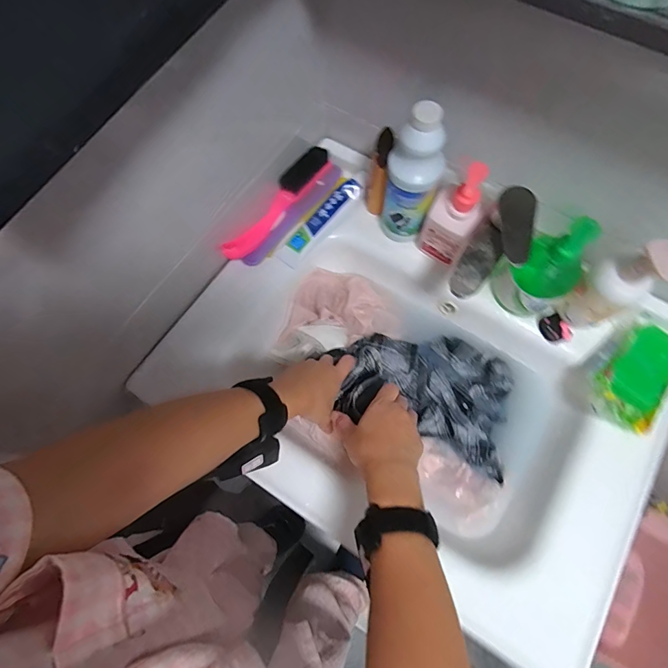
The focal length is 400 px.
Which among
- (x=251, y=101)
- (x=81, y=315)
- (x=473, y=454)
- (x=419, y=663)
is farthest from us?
(x=473, y=454)

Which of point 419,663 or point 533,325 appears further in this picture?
point 533,325

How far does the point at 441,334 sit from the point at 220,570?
0.421 m

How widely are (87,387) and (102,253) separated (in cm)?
16.5

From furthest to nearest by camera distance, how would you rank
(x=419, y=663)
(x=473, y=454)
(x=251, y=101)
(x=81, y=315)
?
(x=473, y=454) → (x=251, y=101) → (x=81, y=315) → (x=419, y=663)

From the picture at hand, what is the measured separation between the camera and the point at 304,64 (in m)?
0.493

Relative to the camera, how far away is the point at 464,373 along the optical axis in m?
0.582

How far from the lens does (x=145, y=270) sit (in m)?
0.440

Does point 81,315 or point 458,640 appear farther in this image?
point 81,315

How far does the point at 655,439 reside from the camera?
0.479m

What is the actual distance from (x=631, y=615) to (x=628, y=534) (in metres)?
0.996

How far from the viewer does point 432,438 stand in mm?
544

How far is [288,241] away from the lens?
1.904ft

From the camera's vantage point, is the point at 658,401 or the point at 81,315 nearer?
the point at 81,315

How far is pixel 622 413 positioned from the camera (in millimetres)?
491

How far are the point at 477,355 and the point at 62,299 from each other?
0.508 meters

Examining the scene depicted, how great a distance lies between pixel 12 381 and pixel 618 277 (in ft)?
2.056

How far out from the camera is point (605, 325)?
1.753 ft

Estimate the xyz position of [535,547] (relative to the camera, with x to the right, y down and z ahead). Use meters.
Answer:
(0.233, 0.248, 0.466)

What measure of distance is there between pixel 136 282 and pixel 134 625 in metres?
0.322

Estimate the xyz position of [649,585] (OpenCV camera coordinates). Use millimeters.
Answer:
(865, 690, 1099)

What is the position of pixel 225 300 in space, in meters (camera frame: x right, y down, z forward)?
(-0.151, -0.046, 0.556)

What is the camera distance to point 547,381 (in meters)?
0.563
